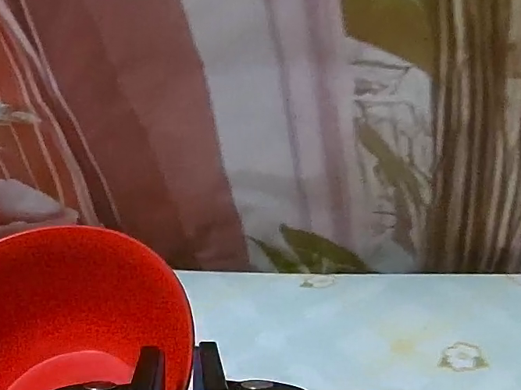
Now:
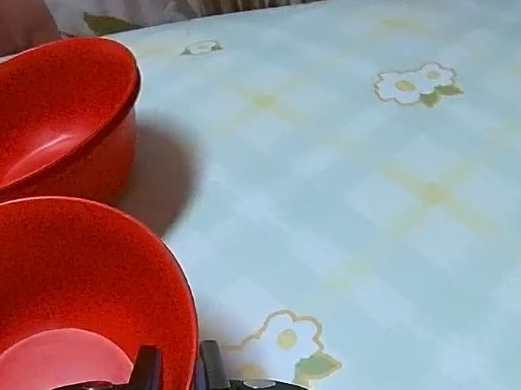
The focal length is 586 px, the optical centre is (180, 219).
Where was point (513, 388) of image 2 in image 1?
out of view
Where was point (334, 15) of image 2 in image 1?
out of view
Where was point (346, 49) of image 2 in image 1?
out of view
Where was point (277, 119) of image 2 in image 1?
out of view
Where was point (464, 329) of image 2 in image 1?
out of view
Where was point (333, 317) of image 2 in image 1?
out of view
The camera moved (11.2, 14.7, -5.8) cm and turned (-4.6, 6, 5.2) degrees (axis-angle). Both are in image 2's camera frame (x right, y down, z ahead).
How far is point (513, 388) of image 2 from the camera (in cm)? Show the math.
Match in image 1: out of view, so can't triangulate
Estimated depth ≈ 15.8 cm
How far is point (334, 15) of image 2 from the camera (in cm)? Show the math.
Match in image 1: out of view, so can't triangulate
Estimated depth ≈ 34.9 cm
